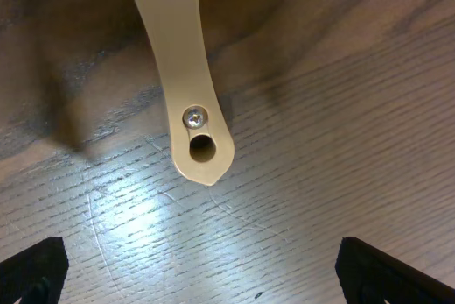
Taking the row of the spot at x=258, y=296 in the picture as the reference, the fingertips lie above it.
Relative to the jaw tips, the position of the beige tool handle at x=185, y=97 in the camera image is higher.
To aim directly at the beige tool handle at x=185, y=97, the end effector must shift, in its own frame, up.
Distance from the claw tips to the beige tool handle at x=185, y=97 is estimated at 0.057 m.
